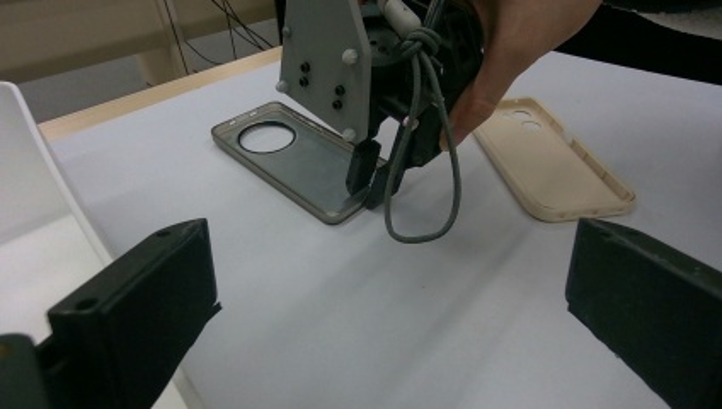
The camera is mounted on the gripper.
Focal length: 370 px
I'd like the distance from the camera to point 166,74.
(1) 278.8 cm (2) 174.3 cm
2

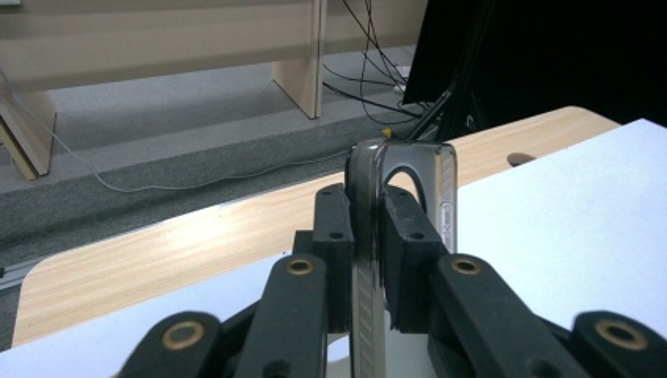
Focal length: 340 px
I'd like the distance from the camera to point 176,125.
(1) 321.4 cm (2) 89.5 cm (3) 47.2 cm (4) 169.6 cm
4

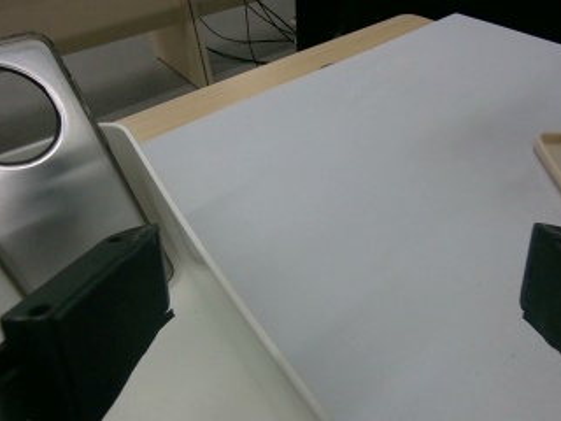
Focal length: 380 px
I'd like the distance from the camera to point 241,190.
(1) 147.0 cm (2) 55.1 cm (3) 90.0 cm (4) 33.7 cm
4

